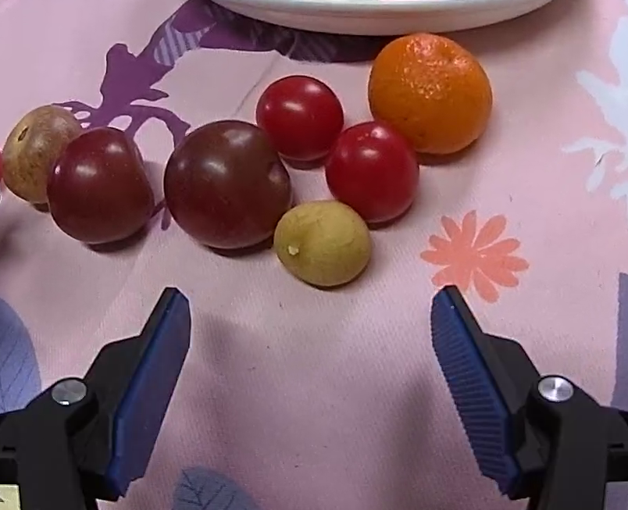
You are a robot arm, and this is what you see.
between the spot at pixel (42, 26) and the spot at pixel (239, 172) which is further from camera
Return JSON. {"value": "spot at pixel (42, 26)"}
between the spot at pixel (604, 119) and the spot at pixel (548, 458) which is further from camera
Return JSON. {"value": "spot at pixel (604, 119)"}
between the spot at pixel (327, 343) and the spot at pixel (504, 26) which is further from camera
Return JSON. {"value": "spot at pixel (504, 26)"}
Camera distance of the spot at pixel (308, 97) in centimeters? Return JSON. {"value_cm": 15.6}
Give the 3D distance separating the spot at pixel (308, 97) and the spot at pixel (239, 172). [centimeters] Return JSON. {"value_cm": 4.2}
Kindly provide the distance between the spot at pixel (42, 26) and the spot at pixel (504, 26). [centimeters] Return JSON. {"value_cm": 28.0}
